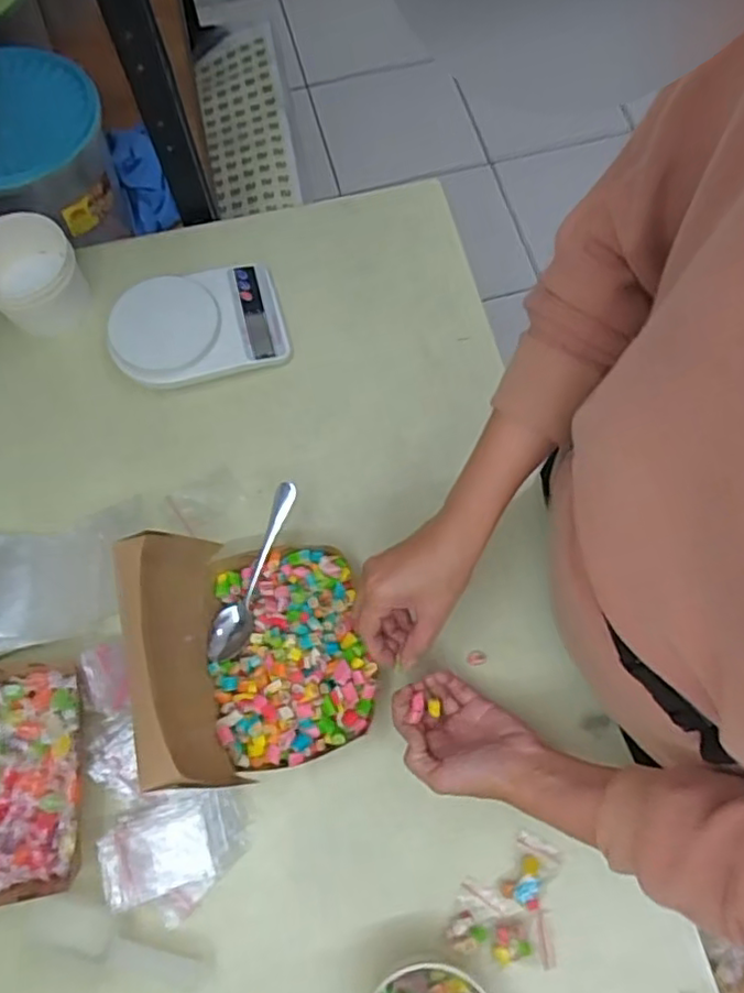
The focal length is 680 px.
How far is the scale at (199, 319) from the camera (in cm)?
72.8
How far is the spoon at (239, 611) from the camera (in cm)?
60.7
